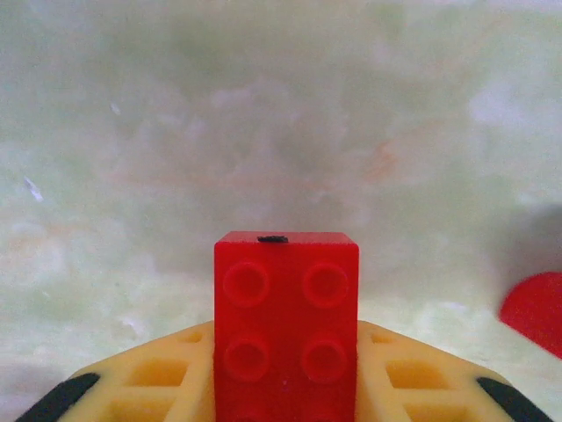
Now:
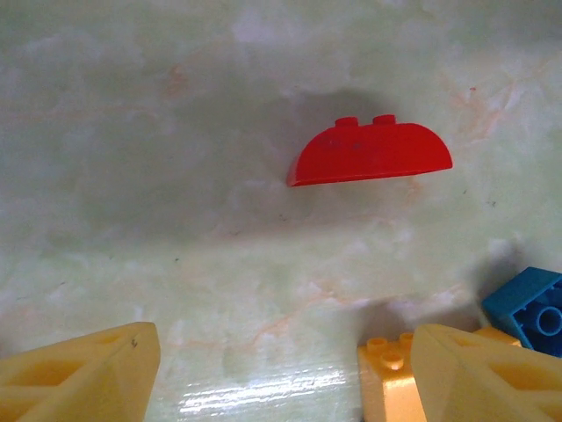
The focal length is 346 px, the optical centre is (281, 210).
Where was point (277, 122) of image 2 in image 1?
[500, 233]
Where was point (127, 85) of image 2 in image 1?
[320, 159]
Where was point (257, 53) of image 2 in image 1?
[494, 139]
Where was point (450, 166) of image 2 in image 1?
out of view
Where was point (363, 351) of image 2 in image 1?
out of view
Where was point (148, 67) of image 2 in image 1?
[350, 139]
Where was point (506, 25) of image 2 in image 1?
out of view
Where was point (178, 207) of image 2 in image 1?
hidden
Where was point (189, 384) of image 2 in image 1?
out of view
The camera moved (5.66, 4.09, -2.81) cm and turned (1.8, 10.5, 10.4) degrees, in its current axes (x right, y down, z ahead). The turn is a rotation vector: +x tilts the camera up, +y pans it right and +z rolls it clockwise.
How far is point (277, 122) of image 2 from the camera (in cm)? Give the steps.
Match in image 1: (500, 233)
Lens distortion: small
Without the rotation = (500, 233) rotated by (-1.8, -10.5, -10.4) degrees = (421, 210)
Shift in x = 421 - 277 = 144 px
Pixels from centre = 421 - 281 = 140 px
Depth = (focal length * move right - pixels from centre * move ahead) / shift = (346 * 5.66 - 140 * (-2.81)) / 144 = (1958.36 - (-393.4)) / 144 = 2351.76 / 144 = 16.3 cm
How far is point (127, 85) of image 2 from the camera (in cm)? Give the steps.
Match in image 1: (320, 159)
Lens distortion: small
Without the rotation = (320, 159) rotated by (-1.8, -10.5, -10.4) degrees = (248, 170)
Shift in x = 248 - 127 = 121 px
Pixels from centre = 248 - 281 = -33 px
Depth = (focal length * move right - pixels from centre * move ahead) / shift = (346 * 5.66 - (-33) * (-2.81)) / 121 = (1958.36 - 92.73) / 121 = 1865.63 / 121 = 15.4 cm
